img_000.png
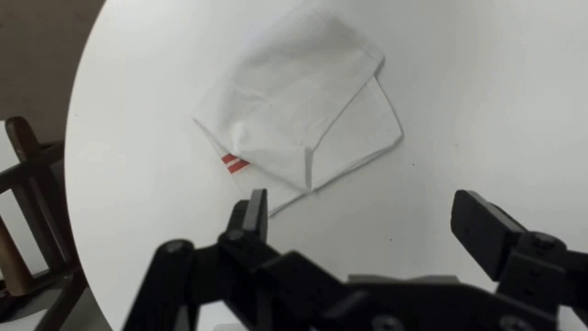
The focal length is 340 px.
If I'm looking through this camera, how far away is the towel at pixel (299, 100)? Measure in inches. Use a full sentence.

The towel at pixel (299, 100) has a depth from the camera of 16.1 in.

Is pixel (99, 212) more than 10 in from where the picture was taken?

Yes

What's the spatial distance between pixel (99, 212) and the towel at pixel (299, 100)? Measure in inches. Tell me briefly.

Pixel (99, 212) and the towel at pixel (299, 100) are 12.4 in apart.

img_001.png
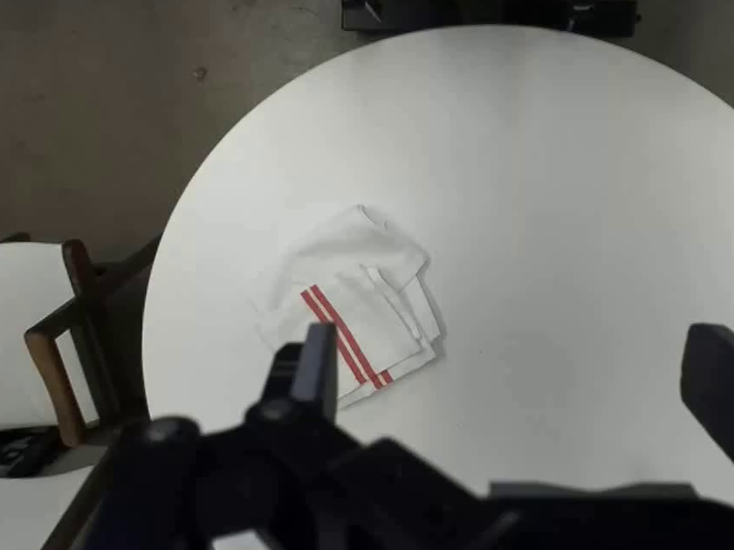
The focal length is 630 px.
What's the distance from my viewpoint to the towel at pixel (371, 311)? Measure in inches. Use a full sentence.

The distance between the lens and the towel at pixel (371, 311) is 31.3 in.

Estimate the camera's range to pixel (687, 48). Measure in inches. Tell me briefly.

Pixel (687, 48) lies at roughly 55.3 in from the camera.

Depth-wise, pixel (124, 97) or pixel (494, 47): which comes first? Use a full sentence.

Looking at pixel (124, 97) and pixel (494, 47), what sits nearer the lens is pixel (494, 47).

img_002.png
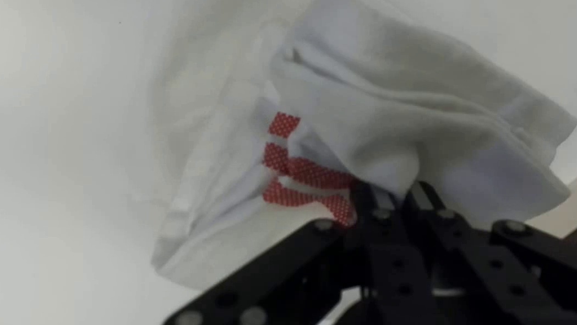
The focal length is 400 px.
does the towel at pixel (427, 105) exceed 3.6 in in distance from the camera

Yes

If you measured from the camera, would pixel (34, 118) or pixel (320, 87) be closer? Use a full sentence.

When pixel (34, 118) and pixel (320, 87) are compared by distance to the camera, the closer is pixel (320, 87).

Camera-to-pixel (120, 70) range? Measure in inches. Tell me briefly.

Pixel (120, 70) sits 11.4 in from the camera.

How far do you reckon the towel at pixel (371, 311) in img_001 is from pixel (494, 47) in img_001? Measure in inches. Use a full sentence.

The Euclidean distance from the towel at pixel (371, 311) in img_001 to pixel (494, 47) in img_001 measures 13.6 in.

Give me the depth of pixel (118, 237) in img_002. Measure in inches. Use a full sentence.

Pixel (118, 237) in img_002 has a depth from the camera of 13.7 in.

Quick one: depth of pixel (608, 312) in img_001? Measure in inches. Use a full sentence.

The distance from the camera to pixel (608, 312) in img_001 is 29.1 in.

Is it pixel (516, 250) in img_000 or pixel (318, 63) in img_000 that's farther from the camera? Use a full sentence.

Between pixel (516, 250) in img_000 and pixel (318, 63) in img_000, the more distant from the lens is pixel (318, 63) in img_000.

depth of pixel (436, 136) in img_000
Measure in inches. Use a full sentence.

The camera sees pixel (436, 136) in img_000 at a depth of 16.5 in.

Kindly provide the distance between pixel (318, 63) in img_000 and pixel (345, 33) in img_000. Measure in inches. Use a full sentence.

distance from pixel (318, 63) in img_000 to pixel (345, 33) in img_000 is roughly 1.8 in

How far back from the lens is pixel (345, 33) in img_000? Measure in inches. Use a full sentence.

The camera sees pixel (345, 33) in img_000 at a depth of 15.7 in.

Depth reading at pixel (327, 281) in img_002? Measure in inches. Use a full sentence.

The camera sees pixel (327, 281) in img_002 at a depth of 4.7 in.

